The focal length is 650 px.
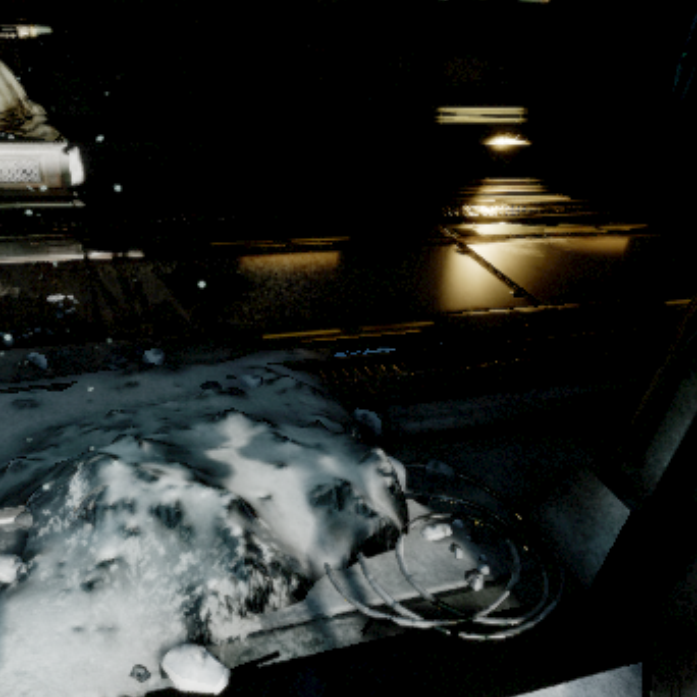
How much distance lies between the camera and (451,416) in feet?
13.5

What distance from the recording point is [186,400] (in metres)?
3.56

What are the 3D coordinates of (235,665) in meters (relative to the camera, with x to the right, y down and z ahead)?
(-0.36, 1.01, 1.94)

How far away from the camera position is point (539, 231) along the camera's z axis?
729cm

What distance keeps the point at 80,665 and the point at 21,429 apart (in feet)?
6.19

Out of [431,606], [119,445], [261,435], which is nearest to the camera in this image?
[431,606]

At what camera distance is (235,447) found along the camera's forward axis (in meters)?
2.78

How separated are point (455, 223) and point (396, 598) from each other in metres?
5.60

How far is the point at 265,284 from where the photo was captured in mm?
5447

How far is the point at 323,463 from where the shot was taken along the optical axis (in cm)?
266

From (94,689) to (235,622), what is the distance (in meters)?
0.49

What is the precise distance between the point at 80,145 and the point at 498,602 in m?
6.35

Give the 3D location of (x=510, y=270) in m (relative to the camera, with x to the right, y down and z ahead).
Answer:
(1.46, -0.68, 6.37)

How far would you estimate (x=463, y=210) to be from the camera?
25.2 ft

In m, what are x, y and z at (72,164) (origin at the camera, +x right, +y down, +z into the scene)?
(-2.89, -1.88, 6.70)

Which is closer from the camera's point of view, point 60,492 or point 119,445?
point 60,492

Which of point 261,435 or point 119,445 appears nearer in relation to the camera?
point 119,445

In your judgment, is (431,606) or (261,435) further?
(261,435)

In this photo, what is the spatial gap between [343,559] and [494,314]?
3.38m

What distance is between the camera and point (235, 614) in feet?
6.74

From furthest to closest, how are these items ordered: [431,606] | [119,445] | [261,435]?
[261,435] → [119,445] → [431,606]

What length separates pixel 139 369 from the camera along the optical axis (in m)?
3.91

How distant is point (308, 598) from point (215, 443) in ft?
2.95
